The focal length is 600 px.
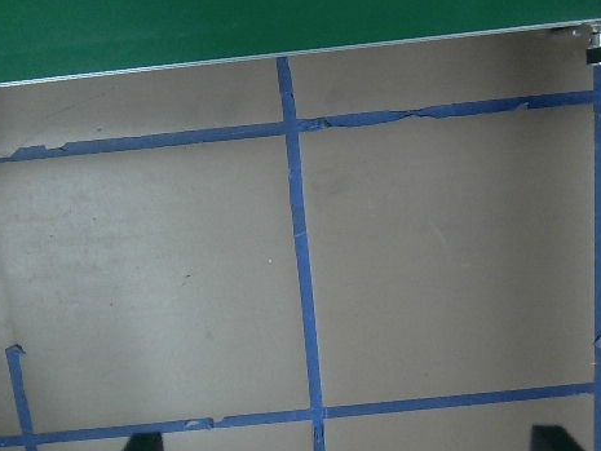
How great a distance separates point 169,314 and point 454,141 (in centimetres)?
27.0

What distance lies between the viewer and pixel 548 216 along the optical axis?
48.2 centimetres

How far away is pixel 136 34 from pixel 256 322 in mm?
243

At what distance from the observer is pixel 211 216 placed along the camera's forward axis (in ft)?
1.576

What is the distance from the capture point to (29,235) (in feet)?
1.583

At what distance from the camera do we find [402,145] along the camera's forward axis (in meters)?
0.471

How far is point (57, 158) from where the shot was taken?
472 millimetres

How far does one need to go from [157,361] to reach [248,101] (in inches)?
9.00

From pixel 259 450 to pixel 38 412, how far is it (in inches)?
7.54

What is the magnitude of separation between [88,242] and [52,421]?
16.3 centimetres

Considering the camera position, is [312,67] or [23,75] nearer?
[23,75]

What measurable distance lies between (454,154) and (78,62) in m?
0.283

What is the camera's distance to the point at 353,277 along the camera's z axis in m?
0.490

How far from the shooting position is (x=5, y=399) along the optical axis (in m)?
0.508

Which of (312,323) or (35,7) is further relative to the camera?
(312,323)

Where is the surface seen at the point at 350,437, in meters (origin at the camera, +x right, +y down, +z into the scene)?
(0.043, 0.183, 0.516)

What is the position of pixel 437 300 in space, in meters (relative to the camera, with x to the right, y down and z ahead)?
(0.113, 0.062, 0.494)

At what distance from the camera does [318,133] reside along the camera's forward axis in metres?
0.469

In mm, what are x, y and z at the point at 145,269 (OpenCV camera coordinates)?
(-127, 36, 488)

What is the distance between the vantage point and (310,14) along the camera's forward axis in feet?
1.244
